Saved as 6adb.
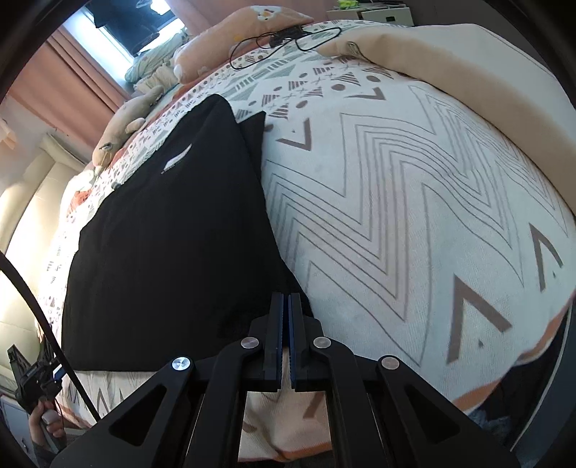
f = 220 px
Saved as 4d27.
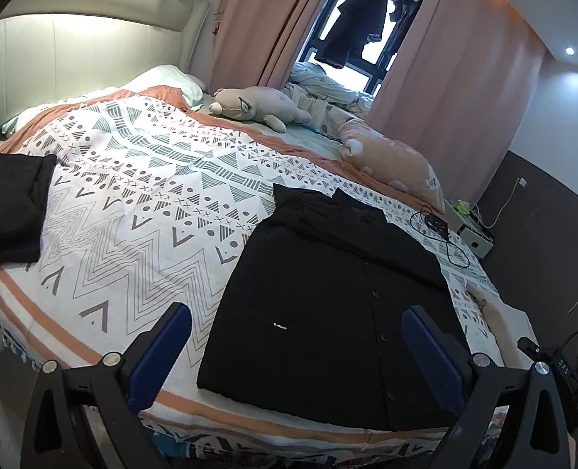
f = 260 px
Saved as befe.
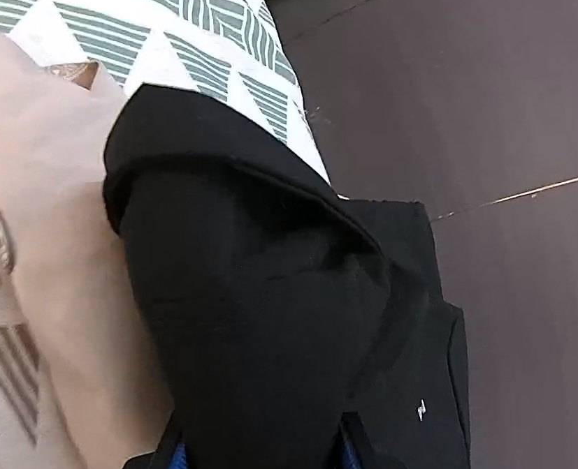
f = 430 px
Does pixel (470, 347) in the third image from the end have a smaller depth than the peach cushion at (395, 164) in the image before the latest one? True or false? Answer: true
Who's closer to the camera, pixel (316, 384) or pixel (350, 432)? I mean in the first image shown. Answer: pixel (350, 432)
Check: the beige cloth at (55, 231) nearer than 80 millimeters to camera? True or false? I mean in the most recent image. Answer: false
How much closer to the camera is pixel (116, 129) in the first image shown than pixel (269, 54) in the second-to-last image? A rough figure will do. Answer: 428 millimeters
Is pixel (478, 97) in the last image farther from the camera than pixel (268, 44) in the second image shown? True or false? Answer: false
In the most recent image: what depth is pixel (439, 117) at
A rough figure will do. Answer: around 1114 millimeters
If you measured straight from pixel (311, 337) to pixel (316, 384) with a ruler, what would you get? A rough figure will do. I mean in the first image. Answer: around 22 millimeters
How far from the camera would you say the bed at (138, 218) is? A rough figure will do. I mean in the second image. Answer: around 379 millimeters
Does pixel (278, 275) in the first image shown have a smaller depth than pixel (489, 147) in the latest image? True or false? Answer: true
